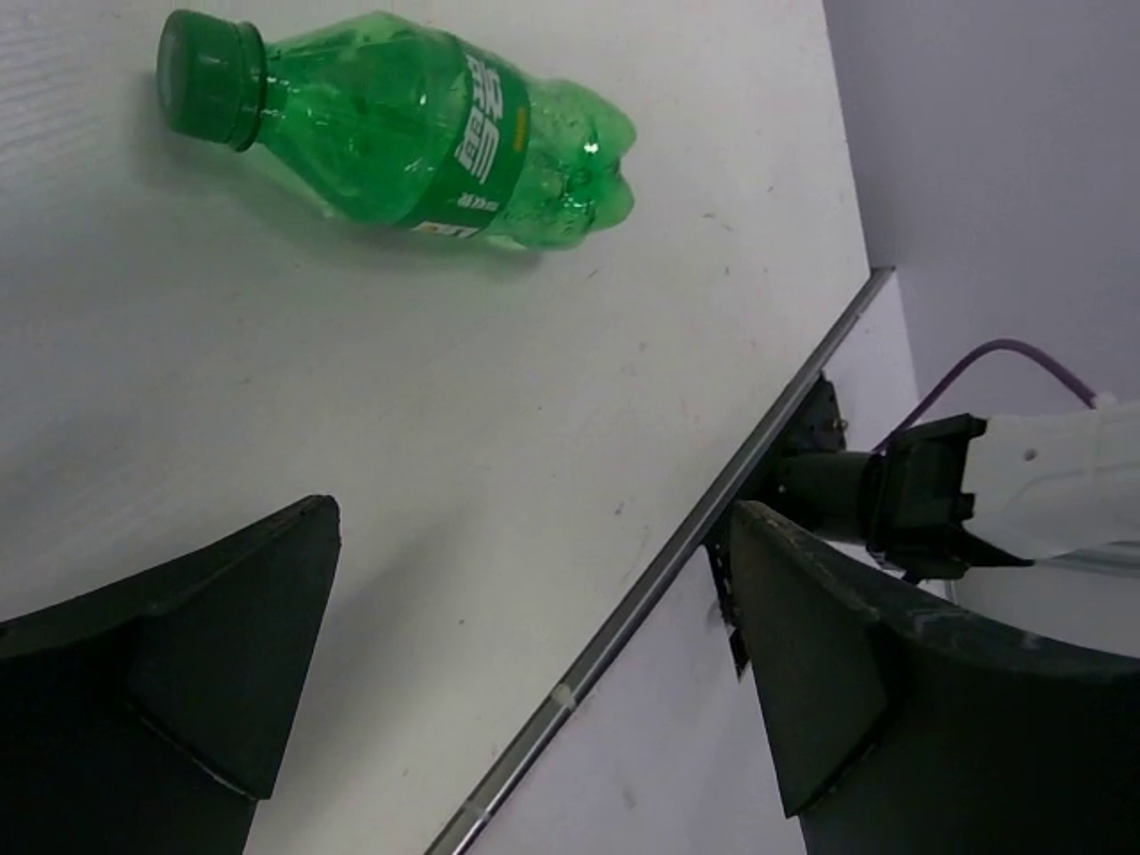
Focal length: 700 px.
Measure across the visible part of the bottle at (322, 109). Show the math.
Real span ~ 15.4 cm
Endpoints: (157, 85), (622, 155)
Span in pixels = sqrt((622 - 157)**2 + (155 - 85)**2) = 470 px
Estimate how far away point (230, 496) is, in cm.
21.6
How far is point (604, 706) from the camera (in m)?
0.354
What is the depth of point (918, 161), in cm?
57.6
